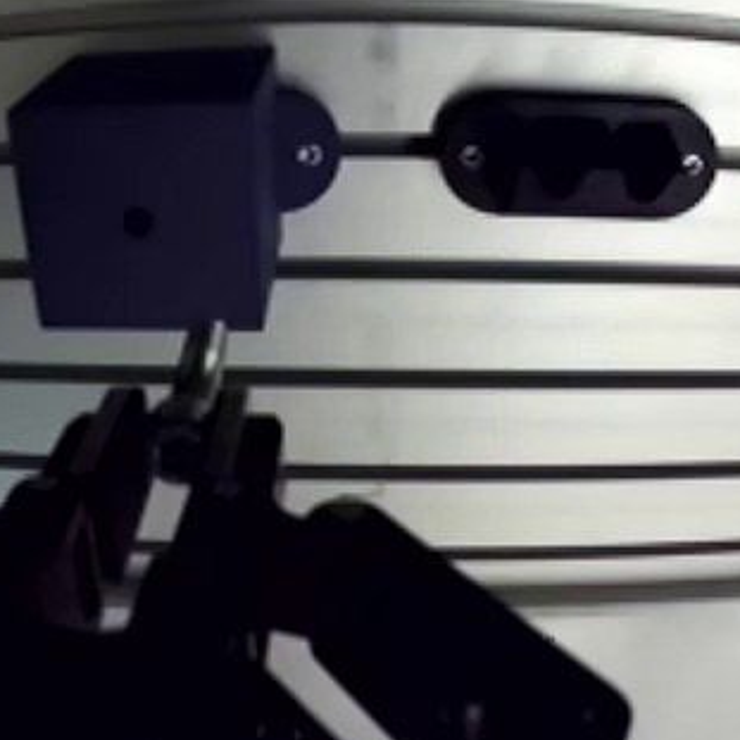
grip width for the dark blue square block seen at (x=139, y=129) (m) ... 0.08
